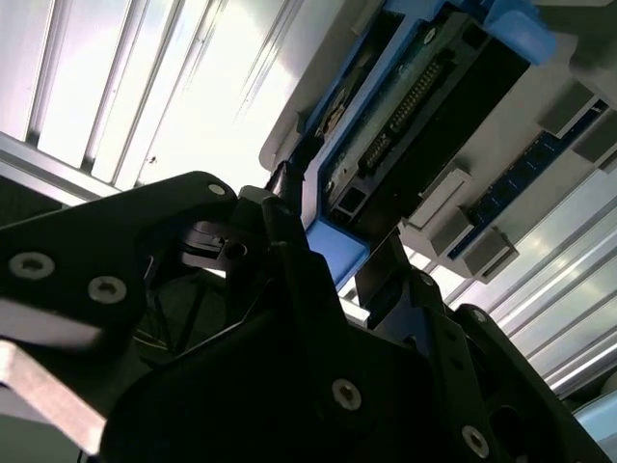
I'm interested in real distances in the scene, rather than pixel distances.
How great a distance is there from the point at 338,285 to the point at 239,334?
6.2cm

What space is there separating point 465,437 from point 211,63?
24.6 cm

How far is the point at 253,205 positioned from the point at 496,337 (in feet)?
0.270

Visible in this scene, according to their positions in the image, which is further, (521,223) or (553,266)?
(553,266)

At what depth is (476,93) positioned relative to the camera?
101mm

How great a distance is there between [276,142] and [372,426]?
227 mm

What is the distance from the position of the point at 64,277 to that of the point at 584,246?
0.369 m

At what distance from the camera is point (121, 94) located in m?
0.257

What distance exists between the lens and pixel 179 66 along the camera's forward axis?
247 mm

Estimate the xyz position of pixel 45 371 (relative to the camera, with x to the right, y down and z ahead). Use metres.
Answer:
(-0.040, 0.022, 0.058)

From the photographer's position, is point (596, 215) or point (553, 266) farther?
point (553, 266)

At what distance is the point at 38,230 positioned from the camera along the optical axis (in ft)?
0.226

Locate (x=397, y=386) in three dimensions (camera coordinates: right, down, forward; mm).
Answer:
(19, 33, 80)

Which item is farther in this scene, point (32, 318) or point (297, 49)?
point (297, 49)

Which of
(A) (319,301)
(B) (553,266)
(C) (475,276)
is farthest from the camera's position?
(B) (553,266)

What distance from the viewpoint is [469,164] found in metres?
0.269

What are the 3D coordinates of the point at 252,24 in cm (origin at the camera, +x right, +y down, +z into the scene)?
(-3.4, -12.5, 23.3)

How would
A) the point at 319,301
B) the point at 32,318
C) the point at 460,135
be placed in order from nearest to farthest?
the point at 32,318 < the point at 319,301 < the point at 460,135

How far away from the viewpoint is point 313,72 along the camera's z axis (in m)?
0.244

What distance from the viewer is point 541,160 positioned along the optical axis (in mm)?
246

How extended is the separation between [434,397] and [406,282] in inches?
1.92

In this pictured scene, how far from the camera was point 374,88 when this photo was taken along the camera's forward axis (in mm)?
131

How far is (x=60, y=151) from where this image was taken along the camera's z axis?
0.279 metres
